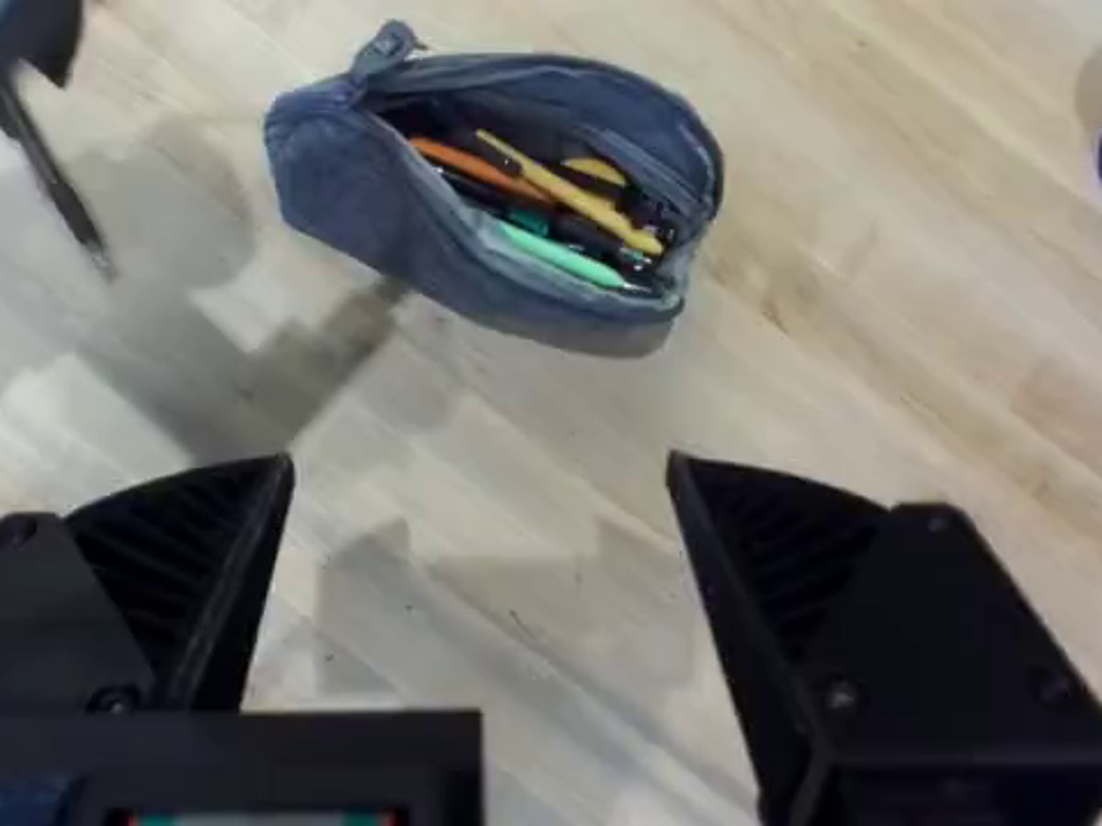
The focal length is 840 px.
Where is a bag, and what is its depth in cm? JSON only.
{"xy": [370, 198], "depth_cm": 41.3}
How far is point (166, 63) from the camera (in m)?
0.466
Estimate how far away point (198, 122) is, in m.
0.463
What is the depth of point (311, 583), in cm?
43.6
